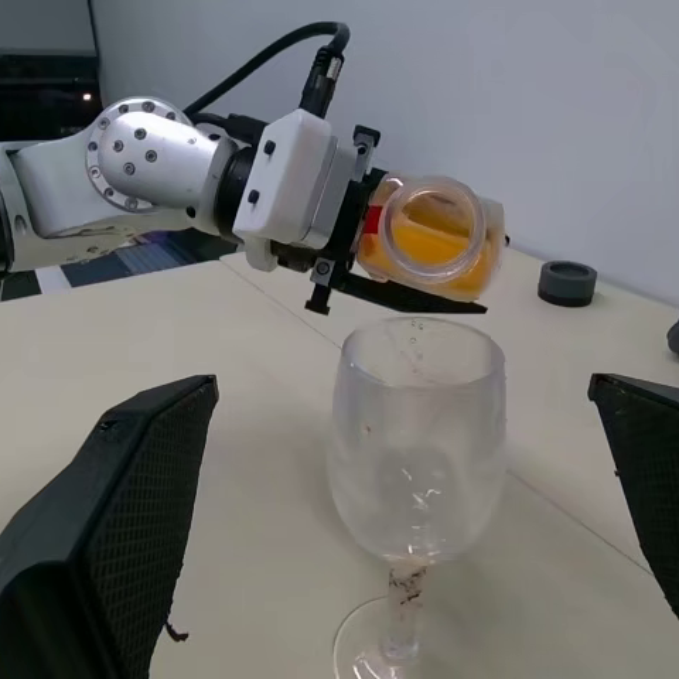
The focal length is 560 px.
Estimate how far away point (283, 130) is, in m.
0.22
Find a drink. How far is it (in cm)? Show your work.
Position in the image: (429, 244)
Edges: (366, 215), (500, 253)
Apparent size = √((500 − 366)² + (253 − 215)²) = 139 px
Real size ≈ 5.8 cm
Depth = focal length × real size / apparent size = 560 × 5.8 / 139 = 23.4 cm
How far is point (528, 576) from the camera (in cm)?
32.0
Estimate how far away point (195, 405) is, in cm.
9.2
